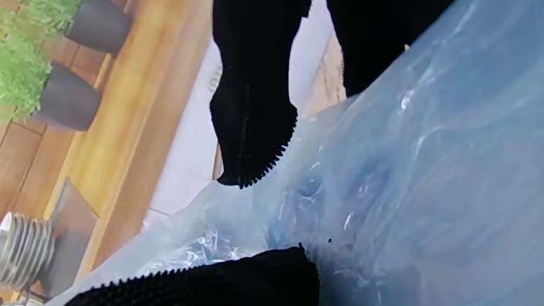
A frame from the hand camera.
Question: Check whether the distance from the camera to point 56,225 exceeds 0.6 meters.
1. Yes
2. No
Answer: 2.

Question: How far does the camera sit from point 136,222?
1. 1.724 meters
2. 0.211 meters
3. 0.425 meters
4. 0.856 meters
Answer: 3.

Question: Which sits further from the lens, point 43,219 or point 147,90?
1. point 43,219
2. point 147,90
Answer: 2.

